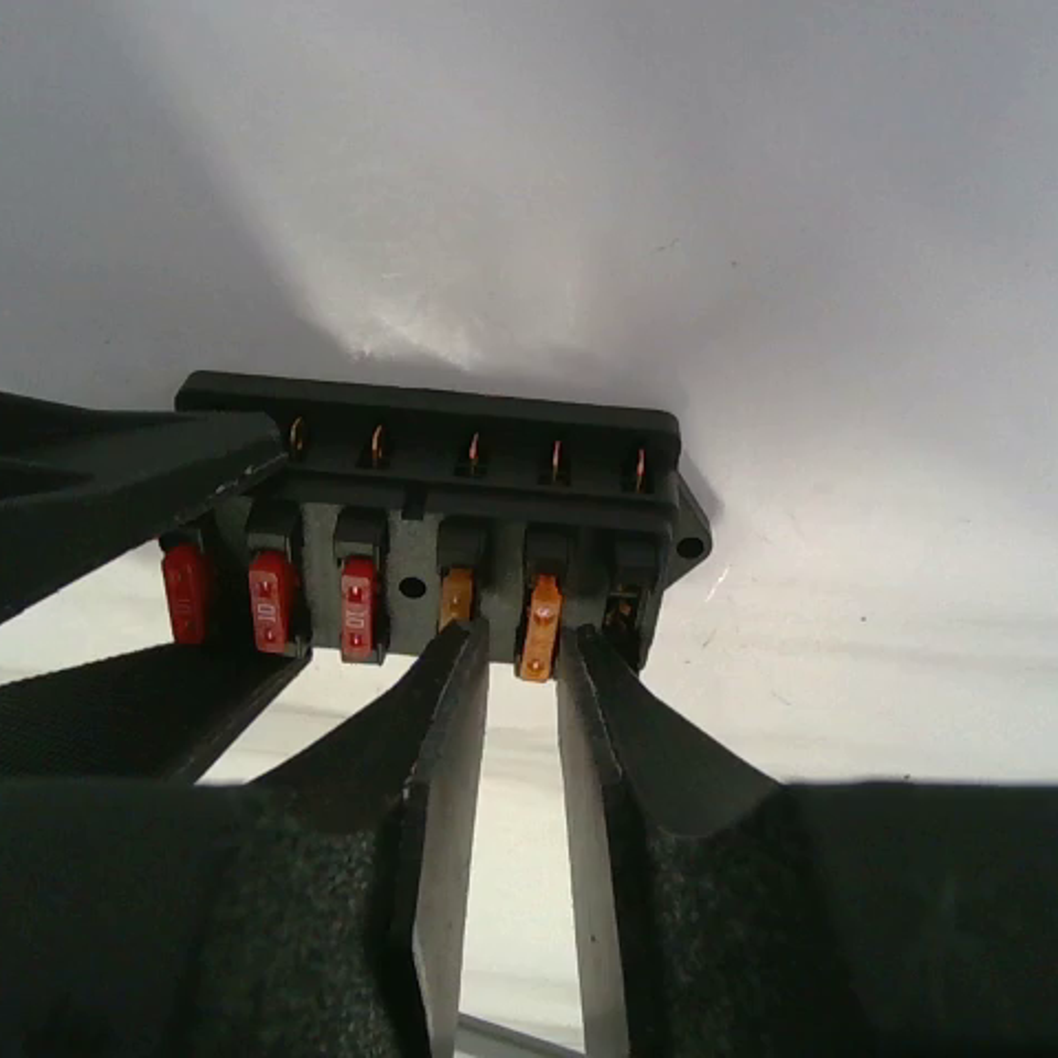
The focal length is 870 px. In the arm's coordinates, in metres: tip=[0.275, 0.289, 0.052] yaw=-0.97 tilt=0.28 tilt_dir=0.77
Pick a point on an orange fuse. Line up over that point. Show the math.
Orange fuse: at (538, 627)
Spot straight below the gripper: (508, 614)
Error right in the picture: about 0.006 m
Error up in the picture: about 0.002 m
Picture right, in the arm's axes = (cos(yaw), sin(yaw)) = (cos(-0.97), sin(-0.97)) = (0.565, -0.825)
Picture up, in the arm's axes = (-sin(yaw), cos(yaw)) = (0.825, 0.565)
Move = error right * picture right + error up * picture up = 0.006 * (0.565, -0.825) + 0.002 * (0.825, 0.565) = (0.005, -0.004) m
Target = tip + move = (0.275, 0.289) + (0.005, -0.004) = (0.280, 0.285) m
Distance to move = sqrt(0.005^2 + (-0.004)^2) = 0.006 m
Lined up before moving (within 0.02 m)? 0.006 < 0.02, so yes
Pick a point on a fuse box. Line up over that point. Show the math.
Fuse box: at (433, 497)
Spot straight below the gripper: (508, 614)
Error right in the picture: about -0.012 m
Error up in the picture: about 0.021 m
Picture right, in the arm's axes = (cos(yaw), sin(yaw)) = (cos(-0.97), sin(-0.97)) = (0.565, -0.825)
Picture up, in the arm's axes = (-sin(yaw), cos(yaw)) = (0.825, 0.565)
Move = error right * picture right + error up * picture up = -0.012 * (0.565, -0.825) + 0.021 * (0.825, 0.565) = (0.011, 0.022) m
Target = tip + move = (0.275, 0.289) + (0.011, 0.022) = (0.286, 0.311) m
Distance to move = sqrt(0.011^2 + 0.022^2) = 0.025 m
Lined up before moving (within 0.02 m)? 0.025 >= 0.02, so no
